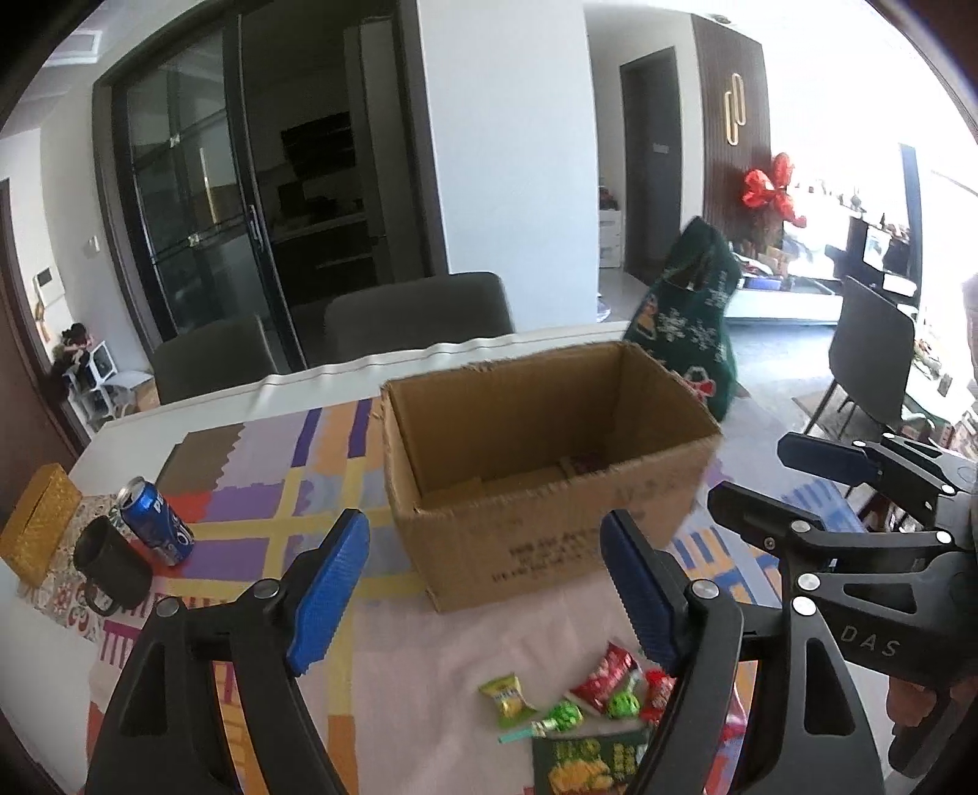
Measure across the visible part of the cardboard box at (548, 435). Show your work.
Real size ≈ 20.3 cm
Endpoints: (533, 353), (576, 579)
Apparent size = √((576 - 533)² + (579 - 353)²) = 230 px
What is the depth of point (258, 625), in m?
0.064
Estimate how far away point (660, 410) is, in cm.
30.9
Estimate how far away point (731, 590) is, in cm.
27.0
